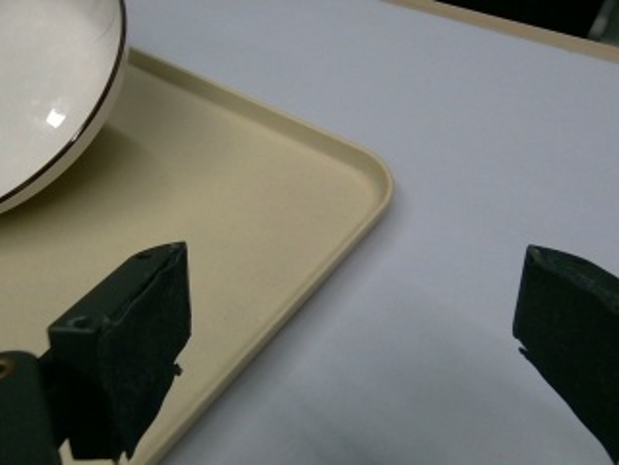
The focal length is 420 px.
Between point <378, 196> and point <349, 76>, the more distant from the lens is point <349, 76>.
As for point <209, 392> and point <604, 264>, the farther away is point <604, 264>.
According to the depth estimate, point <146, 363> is 7.6 cm from the camera.
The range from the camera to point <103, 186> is 23.2 cm.
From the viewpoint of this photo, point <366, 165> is 23.3 cm away.
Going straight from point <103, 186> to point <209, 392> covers 14.1 cm.
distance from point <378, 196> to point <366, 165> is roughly 2.2 cm
